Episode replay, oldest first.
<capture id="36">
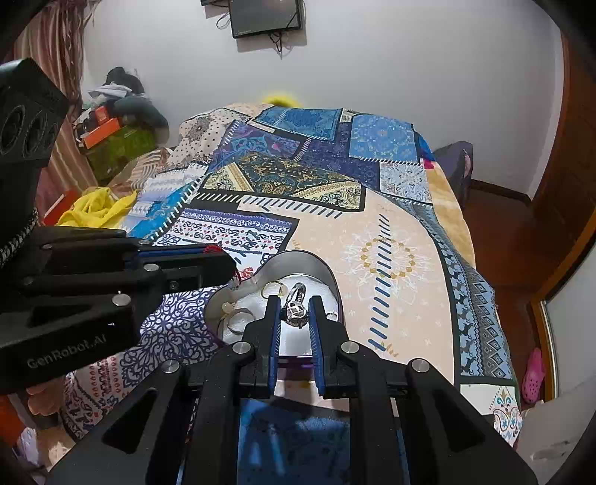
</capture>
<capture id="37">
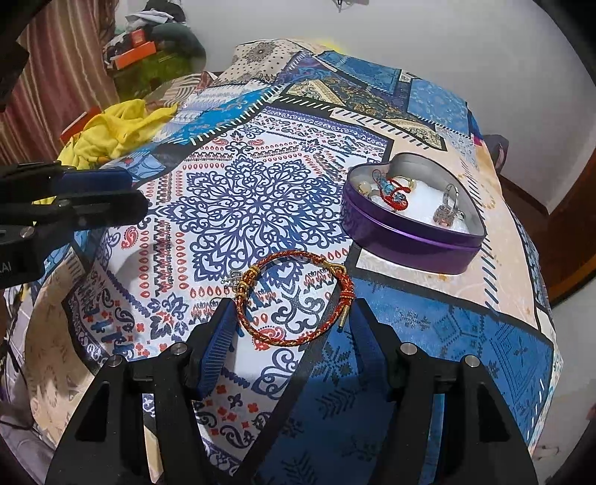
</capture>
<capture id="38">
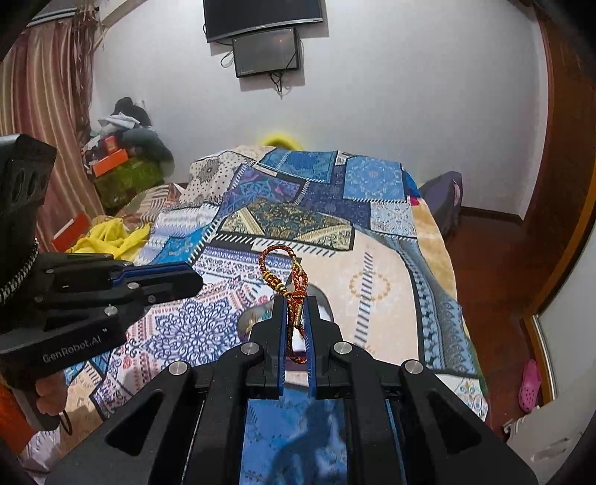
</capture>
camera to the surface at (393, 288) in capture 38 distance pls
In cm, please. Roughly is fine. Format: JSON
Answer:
{"estimate_cm": 27}
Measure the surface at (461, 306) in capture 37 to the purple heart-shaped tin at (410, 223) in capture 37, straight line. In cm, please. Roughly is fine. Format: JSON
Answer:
{"estimate_cm": 6}
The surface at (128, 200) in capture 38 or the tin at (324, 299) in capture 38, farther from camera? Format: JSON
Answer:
{"estimate": "surface at (128, 200) in capture 38"}
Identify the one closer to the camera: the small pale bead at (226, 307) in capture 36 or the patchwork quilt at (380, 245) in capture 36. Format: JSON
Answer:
{"estimate": "small pale bead"}
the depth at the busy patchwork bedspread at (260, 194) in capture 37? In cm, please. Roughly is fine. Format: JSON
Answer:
{"estimate_cm": 18}
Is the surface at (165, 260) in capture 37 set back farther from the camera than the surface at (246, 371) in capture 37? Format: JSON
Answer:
{"estimate": true}
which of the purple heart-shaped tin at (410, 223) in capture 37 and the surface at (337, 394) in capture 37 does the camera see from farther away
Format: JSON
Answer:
{"estimate": "purple heart-shaped tin at (410, 223) in capture 37"}
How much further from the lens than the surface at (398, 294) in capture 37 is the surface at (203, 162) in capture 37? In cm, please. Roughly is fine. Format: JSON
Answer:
{"estimate_cm": 7}
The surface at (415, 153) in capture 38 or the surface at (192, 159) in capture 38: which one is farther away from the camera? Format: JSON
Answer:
{"estimate": "surface at (192, 159) in capture 38"}
